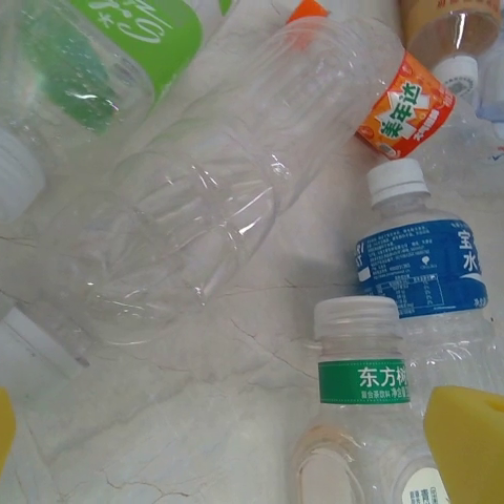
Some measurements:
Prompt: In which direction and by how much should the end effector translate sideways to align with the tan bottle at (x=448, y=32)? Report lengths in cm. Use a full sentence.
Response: Measured left/right from the fingertips, the tan bottle at (x=448, y=32) sits 17.8 cm to the right.

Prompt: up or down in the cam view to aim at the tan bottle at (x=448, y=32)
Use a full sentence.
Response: In the camera picture, the vertical way to aim at the tan bottle at (x=448, y=32) is up.

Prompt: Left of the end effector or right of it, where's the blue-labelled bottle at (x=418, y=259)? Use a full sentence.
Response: Compared with the jaws, the blue-labelled bottle at (x=418, y=259) is off to the right.

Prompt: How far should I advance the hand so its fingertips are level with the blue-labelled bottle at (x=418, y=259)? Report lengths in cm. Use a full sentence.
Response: The forward offset of the blue-labelled bottle at (x=418, y=259) from the gripper's fingertips along the gripper's pointing direction is 11.3 cm.

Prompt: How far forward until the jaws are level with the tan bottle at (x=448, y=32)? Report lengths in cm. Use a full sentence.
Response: The approach depth from the fingertips to the tan bottle at (x=448, y=32) is about 28.6 cm.

